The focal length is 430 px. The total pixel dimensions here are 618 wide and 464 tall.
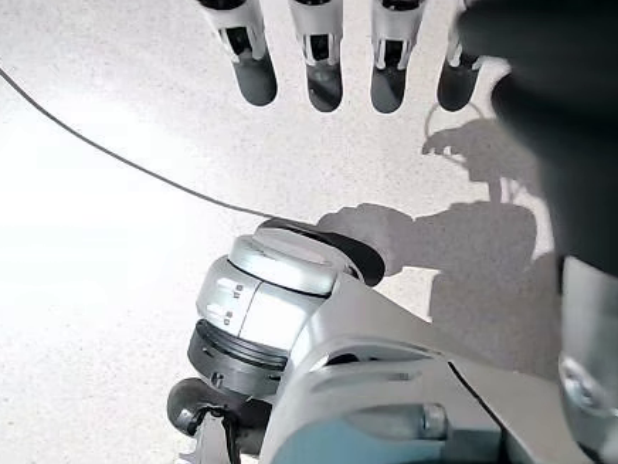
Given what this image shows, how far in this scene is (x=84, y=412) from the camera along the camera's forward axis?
58.3 centimetres

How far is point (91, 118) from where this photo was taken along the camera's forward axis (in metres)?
0.57

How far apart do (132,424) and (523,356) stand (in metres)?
0.57

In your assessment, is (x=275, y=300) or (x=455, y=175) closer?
(x=275, y=300)

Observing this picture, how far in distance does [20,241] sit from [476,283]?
624 millimetres

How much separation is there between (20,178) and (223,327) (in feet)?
1.39

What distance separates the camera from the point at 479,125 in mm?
667

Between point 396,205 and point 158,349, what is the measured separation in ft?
1.27

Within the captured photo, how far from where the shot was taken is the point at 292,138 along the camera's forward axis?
61.6cm

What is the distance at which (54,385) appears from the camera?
1.898 feet

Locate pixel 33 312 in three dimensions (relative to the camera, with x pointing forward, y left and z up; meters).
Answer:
(0.572, 0.332, -0.098)

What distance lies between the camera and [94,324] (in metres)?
0.58

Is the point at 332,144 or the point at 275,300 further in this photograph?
the point at 332,144

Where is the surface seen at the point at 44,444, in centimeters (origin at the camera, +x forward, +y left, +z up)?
(58.2, 32.3, -26.2)

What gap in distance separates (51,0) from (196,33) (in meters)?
0.16

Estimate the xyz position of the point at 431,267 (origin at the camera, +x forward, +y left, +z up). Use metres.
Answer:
(0.667, -0.194, -0.055)

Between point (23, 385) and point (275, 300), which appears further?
point (23, 385)

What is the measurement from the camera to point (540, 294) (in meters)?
0.67

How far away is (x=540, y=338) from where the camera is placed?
675 mm

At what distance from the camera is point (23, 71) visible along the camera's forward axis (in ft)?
1.83

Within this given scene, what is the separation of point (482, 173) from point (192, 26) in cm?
46.4
